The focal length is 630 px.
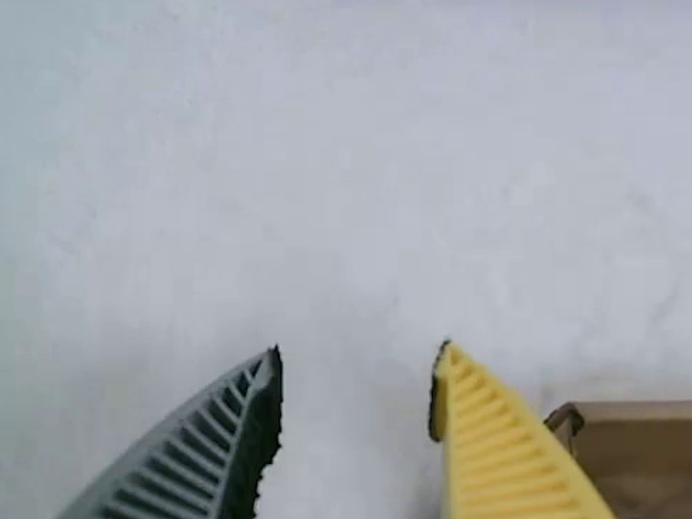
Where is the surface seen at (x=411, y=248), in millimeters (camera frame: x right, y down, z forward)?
(25, -4, 246)

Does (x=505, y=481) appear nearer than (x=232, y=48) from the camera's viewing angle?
Yes

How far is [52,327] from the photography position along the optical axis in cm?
22.6

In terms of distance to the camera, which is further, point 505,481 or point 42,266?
point 42,266

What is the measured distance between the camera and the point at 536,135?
0.280 m

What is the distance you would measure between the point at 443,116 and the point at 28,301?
188 millimetres

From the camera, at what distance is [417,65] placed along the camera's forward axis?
0.308m

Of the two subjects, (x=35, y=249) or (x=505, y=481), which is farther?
(x=35, y=249)

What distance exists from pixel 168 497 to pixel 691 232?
9.02 inches

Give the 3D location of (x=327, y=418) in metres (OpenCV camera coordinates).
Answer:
(-0.006, 0.052, 0.206)

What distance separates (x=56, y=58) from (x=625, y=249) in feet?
0.899

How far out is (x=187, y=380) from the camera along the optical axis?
21.4 centimetres

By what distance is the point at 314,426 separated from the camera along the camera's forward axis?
205 millimetres

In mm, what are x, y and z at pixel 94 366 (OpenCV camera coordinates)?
(-87, 37, 217)

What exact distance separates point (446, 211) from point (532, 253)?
37 mm

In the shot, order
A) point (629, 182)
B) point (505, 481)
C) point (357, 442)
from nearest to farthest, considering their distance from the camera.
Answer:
point (505, 481)
point (357, 442)
point (629, 182)

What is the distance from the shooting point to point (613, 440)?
0.551 ft

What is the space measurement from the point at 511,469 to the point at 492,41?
0.868ft

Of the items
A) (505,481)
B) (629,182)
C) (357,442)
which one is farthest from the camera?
(629,182)

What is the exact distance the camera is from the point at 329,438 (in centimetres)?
20.3

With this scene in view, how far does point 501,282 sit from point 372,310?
0.050 meters

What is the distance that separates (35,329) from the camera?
22.5 cm

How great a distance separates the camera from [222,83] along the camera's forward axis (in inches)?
11.86
